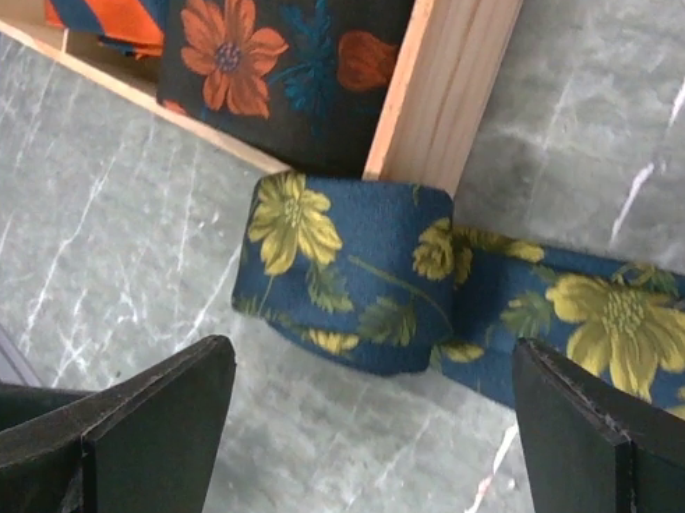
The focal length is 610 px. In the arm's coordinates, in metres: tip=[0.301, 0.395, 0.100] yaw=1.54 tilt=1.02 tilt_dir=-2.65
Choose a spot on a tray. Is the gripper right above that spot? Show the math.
Tray: at (455, 69)
Spot straight below the gripper: (516, 323)
Offset right in the image: about -0.014 m
Offset up in the image: about 0.085 m
Image right, in the arm's axes = (cos(yaw), sin(yaw)) = (cos(1.54), sin(1.54)) = (0.031, 1.000)
Image up, in the arm's axes = (-sin(yaw), cos(yaw)) = (-1.000, 0.031)
Move = offset right * image right + offset up * image up = -0.014 * (0.031, 1.000) + 0.085 * (-1.000, 0.031) = (-0.085, -0.011) m
New position = tip + move = (0.301, 0.395) + (-0.085, -0.011) = (0.216, 0.384) m
Distance to move = sqrt((-0.085)^2 + (-0.011)^2) = 0.086 m
Lined up (within 0.02 m)? 0.086 >= 0.02, so no
